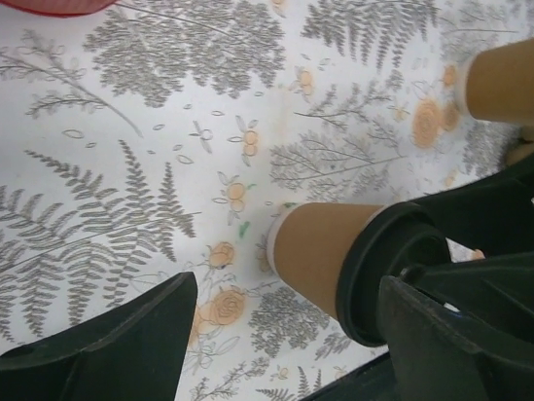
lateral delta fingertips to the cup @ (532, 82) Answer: 203 mm right.
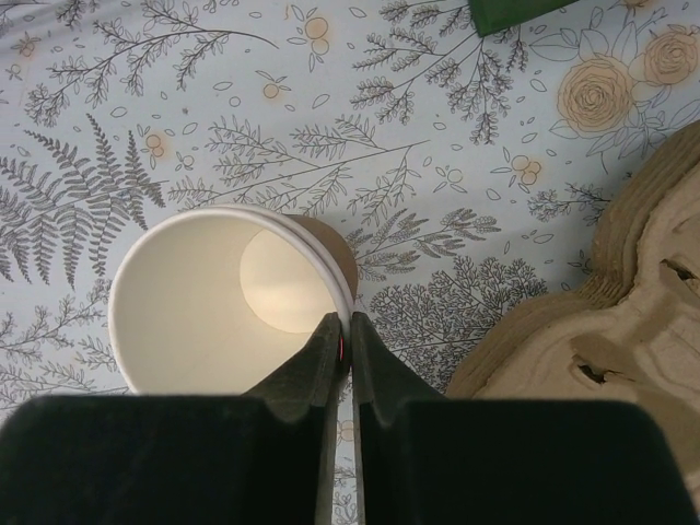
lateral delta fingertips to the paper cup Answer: 61 mm left.
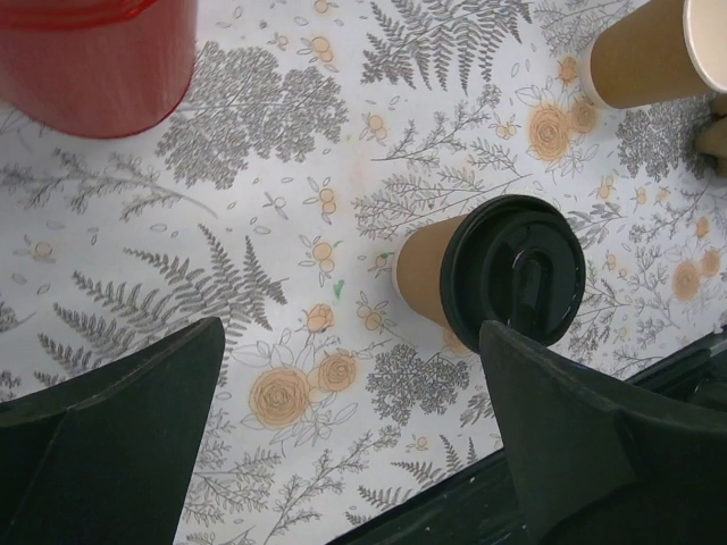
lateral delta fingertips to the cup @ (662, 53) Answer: 207 mm right.
